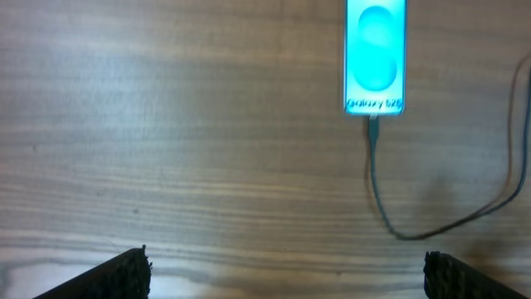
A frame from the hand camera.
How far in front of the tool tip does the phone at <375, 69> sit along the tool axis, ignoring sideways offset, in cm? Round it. 28
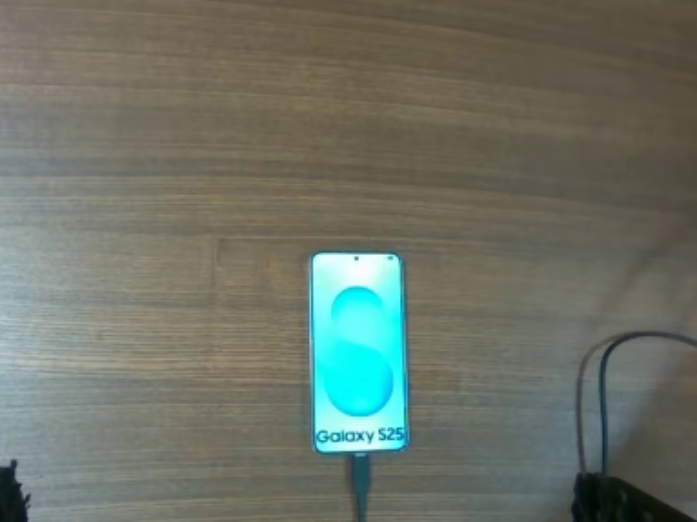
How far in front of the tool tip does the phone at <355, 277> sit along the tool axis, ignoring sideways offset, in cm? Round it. 33
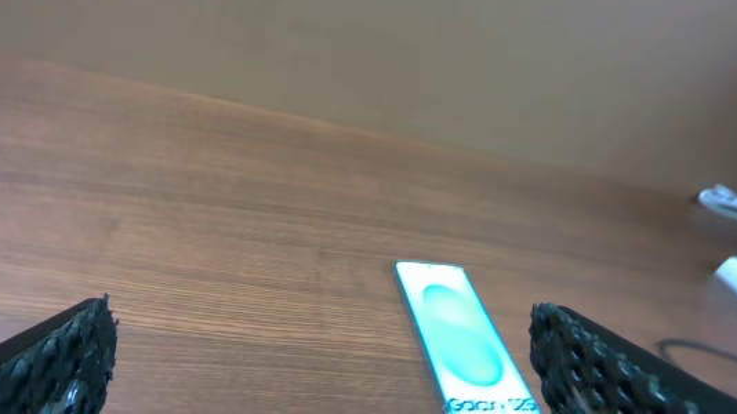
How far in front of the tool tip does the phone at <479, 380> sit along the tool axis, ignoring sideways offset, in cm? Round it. 14
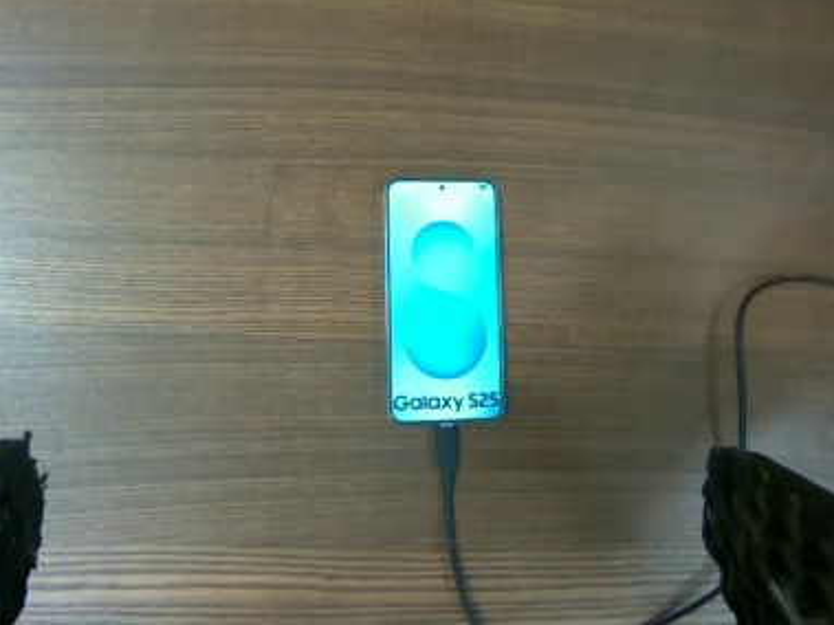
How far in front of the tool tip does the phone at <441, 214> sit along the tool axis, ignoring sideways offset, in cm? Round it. 33
